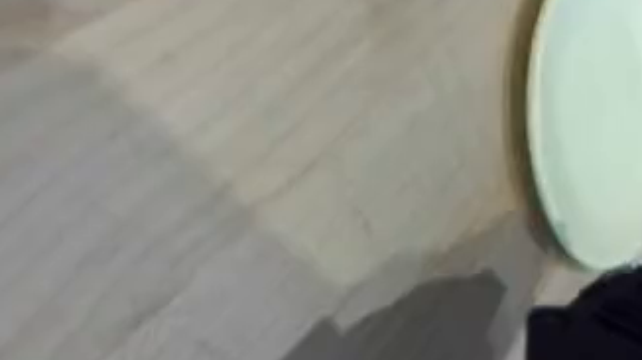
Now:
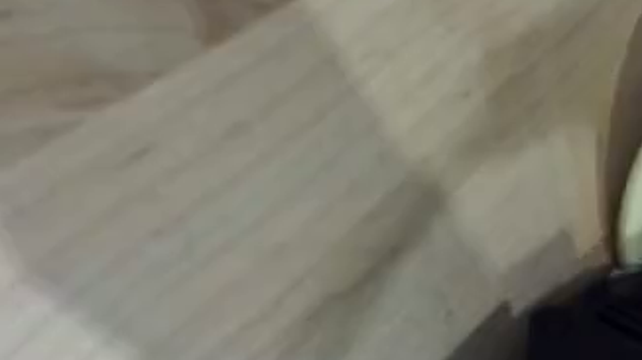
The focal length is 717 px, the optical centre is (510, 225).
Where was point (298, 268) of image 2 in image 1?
[228, 172]
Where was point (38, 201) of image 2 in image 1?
[20, 103]
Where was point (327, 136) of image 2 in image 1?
[241, 67]
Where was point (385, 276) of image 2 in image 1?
[304, 185]
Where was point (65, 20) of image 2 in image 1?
out of view
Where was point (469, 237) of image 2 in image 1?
[377, 159]
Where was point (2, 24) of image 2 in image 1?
out of view
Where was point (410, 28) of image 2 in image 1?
out of view
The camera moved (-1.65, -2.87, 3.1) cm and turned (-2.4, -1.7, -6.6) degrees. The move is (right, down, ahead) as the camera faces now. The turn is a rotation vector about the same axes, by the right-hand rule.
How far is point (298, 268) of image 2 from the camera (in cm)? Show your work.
Match in image 1: (228, 172)
Lens distortion: small
Without the rotation = (228, 172) rotated by (2.4, 1.7, 6.6) degrees = (261, 112)
Parallax in y = 112 - 268 = -156 px
Pixels from centre = 112 - 225 = -113 px
Depth = (focal length * move down - pixels from centre * move ahead) / parallax = (717 * (-2.87) - (-113) * 3.1) / (-156) = (-2057.79 - (-350.3)) / (-156) = -1707.49 / (-156) = 10.9 cm
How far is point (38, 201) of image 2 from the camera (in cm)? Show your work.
Match in image 1: (20, 103)
Lens distortion: small
Without the rotation = (20, 103) rotated by (2.4, 1.7, 6.6) degrees = (65, 21)
Parallax in y = 21 - 201 = -180 px
Pixels from centre = 21 - 225 = -204 px
Depth = (focal length * move down - pixels from centre * move ahead) / parallax = (717 * (-2.87) - (-204) * 3.1) / (-180) = (-2057.79 - (-632.4)) / (-180) = -1425.39 / (-180) = 7.9 cm
